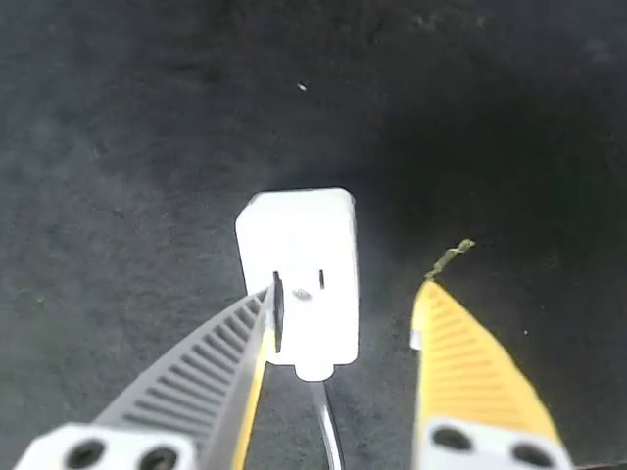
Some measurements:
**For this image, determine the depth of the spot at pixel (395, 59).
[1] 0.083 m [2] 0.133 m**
2

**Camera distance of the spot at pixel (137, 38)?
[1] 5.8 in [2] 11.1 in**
1

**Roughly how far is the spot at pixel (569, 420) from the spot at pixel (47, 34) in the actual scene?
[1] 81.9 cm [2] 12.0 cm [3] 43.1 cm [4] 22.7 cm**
4

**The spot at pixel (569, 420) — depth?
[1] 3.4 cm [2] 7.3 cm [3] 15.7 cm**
3

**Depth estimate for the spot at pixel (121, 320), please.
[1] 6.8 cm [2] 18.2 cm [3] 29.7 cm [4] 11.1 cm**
2

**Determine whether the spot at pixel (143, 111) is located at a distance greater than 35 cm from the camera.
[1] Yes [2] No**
2

